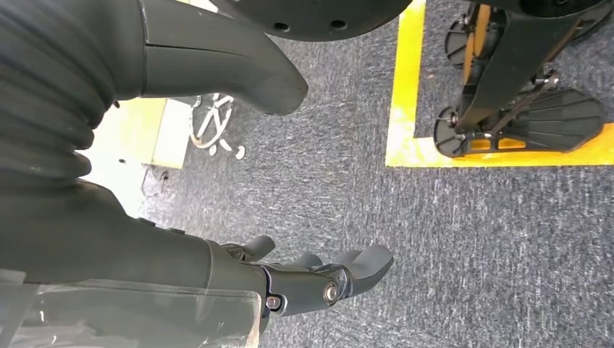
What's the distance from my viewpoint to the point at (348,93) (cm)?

81 cm.

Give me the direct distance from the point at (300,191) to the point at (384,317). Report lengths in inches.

It's about 16 in.

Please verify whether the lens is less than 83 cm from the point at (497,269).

Yes.

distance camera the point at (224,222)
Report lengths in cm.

Estimated at 114 cm.

